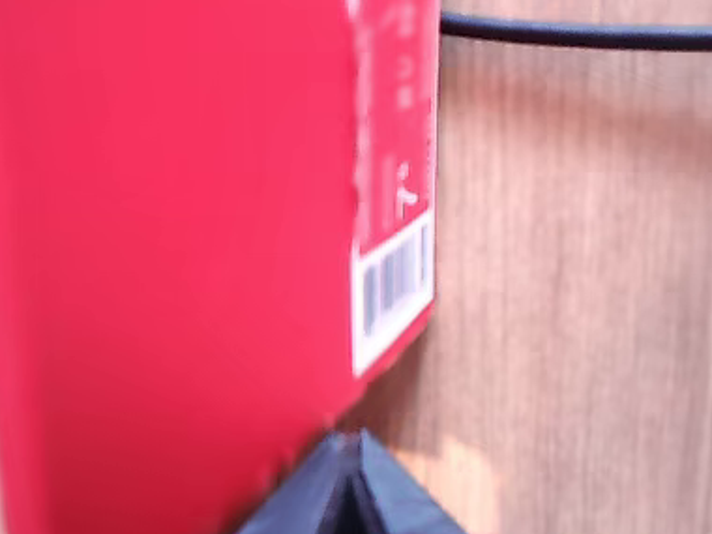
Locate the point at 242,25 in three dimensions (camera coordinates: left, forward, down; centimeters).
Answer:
(1.3, 9.8, -2.8)

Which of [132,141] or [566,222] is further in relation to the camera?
[566,222]

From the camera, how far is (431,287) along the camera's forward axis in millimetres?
173

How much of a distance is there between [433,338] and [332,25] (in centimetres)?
8.4

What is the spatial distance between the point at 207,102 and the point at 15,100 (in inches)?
1.03

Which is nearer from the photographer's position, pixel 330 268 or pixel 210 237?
pixel 210 237

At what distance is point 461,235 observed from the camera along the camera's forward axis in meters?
0.17

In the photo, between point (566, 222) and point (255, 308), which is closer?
point (255, 308)

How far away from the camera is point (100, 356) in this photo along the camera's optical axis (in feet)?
0.28

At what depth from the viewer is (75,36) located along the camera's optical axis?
0.08 meters

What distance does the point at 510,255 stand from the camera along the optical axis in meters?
0.17

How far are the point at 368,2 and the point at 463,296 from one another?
0.07 meters

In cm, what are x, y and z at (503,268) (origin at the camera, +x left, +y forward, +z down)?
(-3.0, 17.3, 0.0)

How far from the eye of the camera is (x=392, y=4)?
0.13m

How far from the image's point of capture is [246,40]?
0.10 m

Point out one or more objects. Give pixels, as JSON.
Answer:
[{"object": "black cable", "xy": [645, 30]}]

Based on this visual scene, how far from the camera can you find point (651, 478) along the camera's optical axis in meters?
0.17
